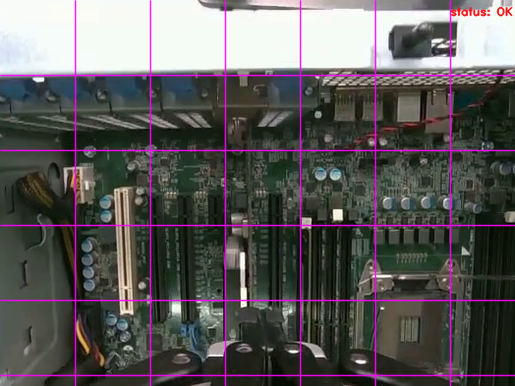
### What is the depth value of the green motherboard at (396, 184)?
About 26.9 cm.

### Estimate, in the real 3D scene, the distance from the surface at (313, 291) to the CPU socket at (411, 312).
About 7.1 cm.

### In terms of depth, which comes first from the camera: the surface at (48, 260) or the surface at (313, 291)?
The surface at (48, 260).

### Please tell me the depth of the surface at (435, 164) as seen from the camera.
About 27.0 cm.

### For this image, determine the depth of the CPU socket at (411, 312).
About 27.5 cm.

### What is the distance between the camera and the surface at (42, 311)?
About 22.4 cm.

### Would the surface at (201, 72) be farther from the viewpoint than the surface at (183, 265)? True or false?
False.

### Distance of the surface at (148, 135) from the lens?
About 25.8 cm.

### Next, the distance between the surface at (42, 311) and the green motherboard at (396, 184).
About 24.1 cm.

